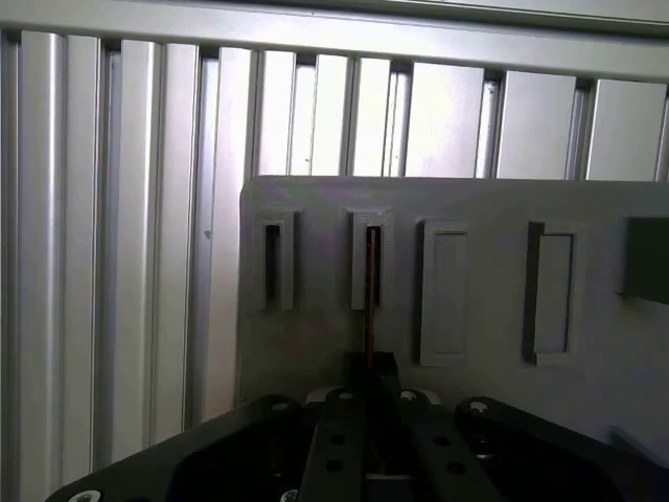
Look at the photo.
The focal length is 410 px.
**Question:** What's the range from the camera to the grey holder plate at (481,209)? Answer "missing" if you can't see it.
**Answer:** About 16.7 cm from the camera.

